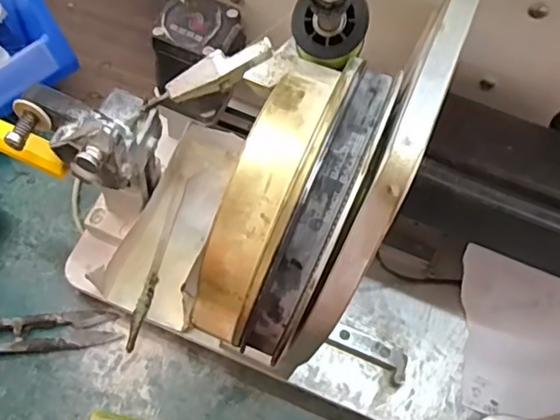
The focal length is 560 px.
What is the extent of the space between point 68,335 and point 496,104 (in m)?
0.286

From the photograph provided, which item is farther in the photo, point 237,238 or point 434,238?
point 434,238

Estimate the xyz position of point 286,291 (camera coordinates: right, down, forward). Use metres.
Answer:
(0.001, 0.027, 0.181)

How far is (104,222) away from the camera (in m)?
0.345

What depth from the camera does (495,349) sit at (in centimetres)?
34.6

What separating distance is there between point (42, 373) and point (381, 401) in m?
0.204

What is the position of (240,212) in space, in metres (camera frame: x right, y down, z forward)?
(-0.014, 0.001, 0.186)

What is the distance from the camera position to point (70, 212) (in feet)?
1.221

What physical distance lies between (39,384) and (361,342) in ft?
0.645

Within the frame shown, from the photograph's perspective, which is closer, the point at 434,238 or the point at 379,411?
the point at 379,411

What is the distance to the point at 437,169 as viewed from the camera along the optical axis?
11.38 inches

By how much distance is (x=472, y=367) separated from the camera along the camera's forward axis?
34.3 cm

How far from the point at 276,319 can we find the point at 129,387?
0.182 m

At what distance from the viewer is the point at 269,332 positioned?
19.2 centimetres

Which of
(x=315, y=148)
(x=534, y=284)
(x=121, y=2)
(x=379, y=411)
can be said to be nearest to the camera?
(x=315, y=148)

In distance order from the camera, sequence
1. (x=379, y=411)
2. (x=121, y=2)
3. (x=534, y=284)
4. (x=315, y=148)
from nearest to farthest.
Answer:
(x=315, y=148), (x=379, y=411), (x=534, y=284), (x=121, y=2)

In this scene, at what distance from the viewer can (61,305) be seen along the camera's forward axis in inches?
13.58

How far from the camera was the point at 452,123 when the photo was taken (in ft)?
0.960

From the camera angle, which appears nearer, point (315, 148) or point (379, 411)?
point (315, 148)

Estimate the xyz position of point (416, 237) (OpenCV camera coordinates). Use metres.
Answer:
(0.085, 0.020, 0.376)

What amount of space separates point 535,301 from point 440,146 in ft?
0.455

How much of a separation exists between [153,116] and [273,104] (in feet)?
0.372

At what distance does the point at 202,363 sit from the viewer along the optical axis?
340 millimetres
